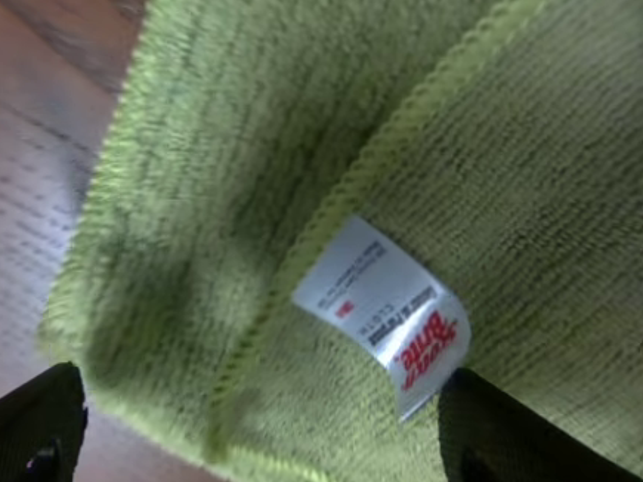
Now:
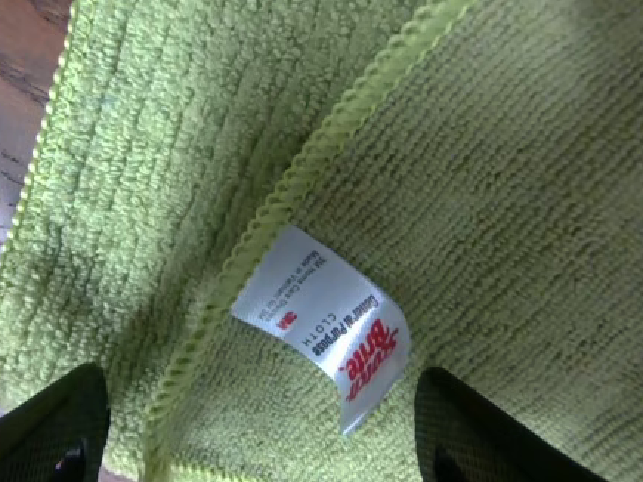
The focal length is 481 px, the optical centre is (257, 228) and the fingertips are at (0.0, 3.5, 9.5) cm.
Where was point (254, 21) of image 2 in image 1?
[326, 18]
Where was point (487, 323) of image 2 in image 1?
[546, 318]
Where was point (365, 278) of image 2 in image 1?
[425, 270]
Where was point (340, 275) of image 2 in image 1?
[400, 266]
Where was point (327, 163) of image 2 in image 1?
[394, 156]
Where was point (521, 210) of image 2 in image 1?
[586, 207]
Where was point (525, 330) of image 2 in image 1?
[585, 327]
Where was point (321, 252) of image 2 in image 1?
[382, 243]
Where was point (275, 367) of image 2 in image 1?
[330, 355]
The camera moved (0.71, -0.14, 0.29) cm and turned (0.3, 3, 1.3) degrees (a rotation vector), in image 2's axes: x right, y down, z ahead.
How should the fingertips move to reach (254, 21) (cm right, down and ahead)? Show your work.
Same point in image 1: (326, 18)
Lens distortion: small
Corrected for the turn = (326, 18) rotated by (-0.3, -3, -1.3) degrees = (296, 21)
Disparity in x = 296 - 254 = 42 px
Pixels from centre = 296 - 257 = 39 px
Depth = (focal length · move right - pixels from centre · move ahead) / disparity = (481 · 0.71 - 39 · 0.29) / 42 = (341.51 - 11.31) / 42 = 330.2 / 42 = 7.9 cm
Right of the camera = (x - centre x) · depth / focal length = (254 - 257) · 7.9 / 481 = 0.0 cm
Down from the camera = (y - centre y) · depth / focal length = (21 - 228) · 7.9 / 481 = -3.4 cm
Offset = (right, down, depth) - fingertips = (0.0, -3.4, 7.9) - (0.0, 3.5, 9.5) = (0.0, -6.9, -1.6) cm
Would closing now pinch that exact spot? no
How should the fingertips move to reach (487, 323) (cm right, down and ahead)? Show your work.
Same point in image 1: (546, 318)
Lens distortion: small
Corrected for the turn = (546, 318) rotated by (-0.3, -3, -1.3) degrees = (515, 312)
Disparity in x = 515 - 487 = 28 px
Pixels from centre = 515 - 257 = 258 px
Depth = (focal length · move right - pixels from centre · move ahead) / disparity = (481 · 0.71 - 258 · 0.29) / 28 = (341.51 - 74.82) / 28 = 266.69 / 28 = 9.5 cm
Right of the camera = (x - centre x) · depth / focal length = (487 - 257) · 9.5 / 481 = 4.5 cm
Down from the camera = (y - centre y) · depth / focal length = (323 - 228) · 9.5 / 481 = 1.9 cm
Offset = (right, down, depth) - fingertips = (4.5, 1.9, 9.5) - (0.0, 3.5, 9.5) = (4.5, -1.6, 0.0) cm
Would closing now pinch that exact spot? maybe
